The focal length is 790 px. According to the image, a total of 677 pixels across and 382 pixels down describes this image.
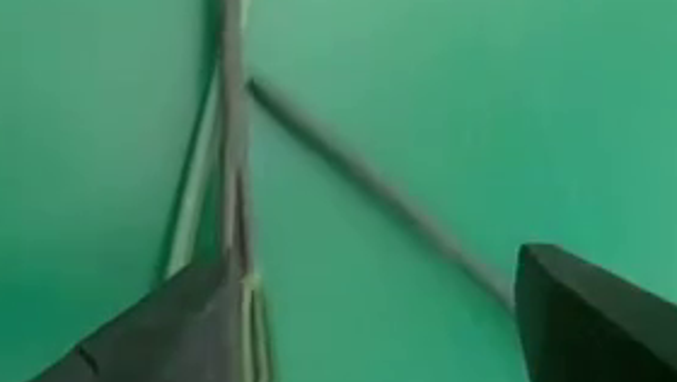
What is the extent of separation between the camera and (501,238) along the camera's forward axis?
0.225m

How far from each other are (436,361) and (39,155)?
0.116 m

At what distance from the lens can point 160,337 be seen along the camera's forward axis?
0.246ft

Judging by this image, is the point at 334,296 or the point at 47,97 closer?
the point at 47,97

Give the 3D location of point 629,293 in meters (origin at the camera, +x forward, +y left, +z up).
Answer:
(0.089, -0.032, -0.011)

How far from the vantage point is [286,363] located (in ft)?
0.623

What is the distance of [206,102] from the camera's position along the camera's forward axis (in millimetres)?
182

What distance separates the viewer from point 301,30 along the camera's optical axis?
0.644ft

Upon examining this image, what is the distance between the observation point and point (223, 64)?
0.181 metres

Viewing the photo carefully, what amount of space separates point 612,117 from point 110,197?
0.510ft

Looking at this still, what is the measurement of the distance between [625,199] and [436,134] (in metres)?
0.071

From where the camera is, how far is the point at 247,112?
7.32 inches

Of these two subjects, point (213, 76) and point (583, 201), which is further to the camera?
point (583, 201)

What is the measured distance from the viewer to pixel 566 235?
0.236m

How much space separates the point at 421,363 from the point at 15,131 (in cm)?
11.8

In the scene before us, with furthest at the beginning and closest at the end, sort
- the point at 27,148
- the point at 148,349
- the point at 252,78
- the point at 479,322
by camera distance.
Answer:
1. the point at 479,322
2. the point at 252,78
3. the point at 27,148
4. the point at 148,349

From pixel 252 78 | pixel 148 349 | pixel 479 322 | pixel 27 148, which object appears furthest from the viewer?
pixel 479 322

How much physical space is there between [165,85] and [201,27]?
0.056 ft

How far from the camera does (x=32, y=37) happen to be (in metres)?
0.163

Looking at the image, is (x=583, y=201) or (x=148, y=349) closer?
(x=148, y=349)

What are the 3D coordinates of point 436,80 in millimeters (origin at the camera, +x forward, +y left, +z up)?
(216, -26, 30)

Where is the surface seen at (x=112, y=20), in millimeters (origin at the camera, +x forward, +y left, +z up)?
(172, 51, 39)
